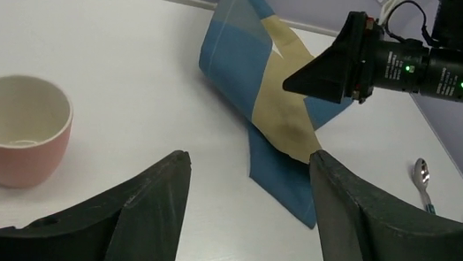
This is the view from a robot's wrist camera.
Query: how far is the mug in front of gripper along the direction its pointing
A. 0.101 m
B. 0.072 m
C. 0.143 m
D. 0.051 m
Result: C.
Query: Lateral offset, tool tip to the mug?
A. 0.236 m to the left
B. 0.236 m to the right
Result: A.
